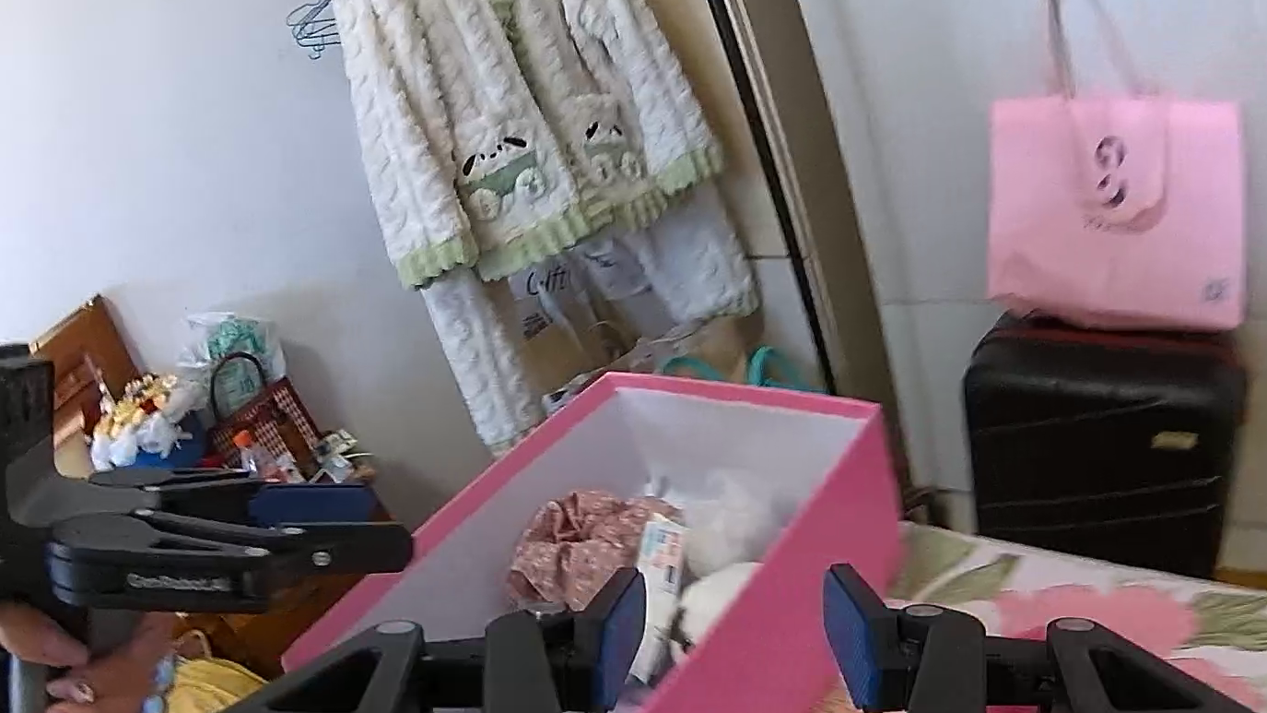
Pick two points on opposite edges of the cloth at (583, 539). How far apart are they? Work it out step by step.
True size: about 9.8 cm
Opposite edges: (515, 594), (638, 497)
Size in pixels = sqrt((638 - 515)^2 + (594 - 497)^2) = 157 px
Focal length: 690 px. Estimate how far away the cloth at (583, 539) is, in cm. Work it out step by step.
Distance = focal length * true size / size in pixels = 690 * 9.8 / 157 = 43.1 cm
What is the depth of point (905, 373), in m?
1.112
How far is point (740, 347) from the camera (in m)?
1.284
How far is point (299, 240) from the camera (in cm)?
123.0
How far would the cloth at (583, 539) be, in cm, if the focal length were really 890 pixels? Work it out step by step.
Distance = focal length * true size / size in pixels = 890 * 9.8 / 157 = 55.6 cm
